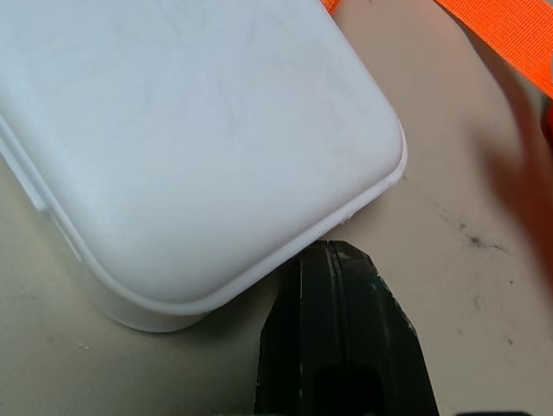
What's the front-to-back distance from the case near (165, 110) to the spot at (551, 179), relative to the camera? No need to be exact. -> ~4 inches.
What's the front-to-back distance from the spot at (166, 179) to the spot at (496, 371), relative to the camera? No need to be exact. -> ~2 inches.
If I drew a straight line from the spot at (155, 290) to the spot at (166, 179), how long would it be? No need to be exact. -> ~1 inch.
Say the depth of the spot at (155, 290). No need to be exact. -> ~3 inches.
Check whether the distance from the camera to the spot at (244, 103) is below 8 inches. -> Yes.
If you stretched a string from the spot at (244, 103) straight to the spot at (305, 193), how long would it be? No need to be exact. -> ~1 inch.
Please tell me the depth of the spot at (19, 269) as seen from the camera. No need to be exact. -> ~4 inches.
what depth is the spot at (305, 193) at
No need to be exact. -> ~4 inches.
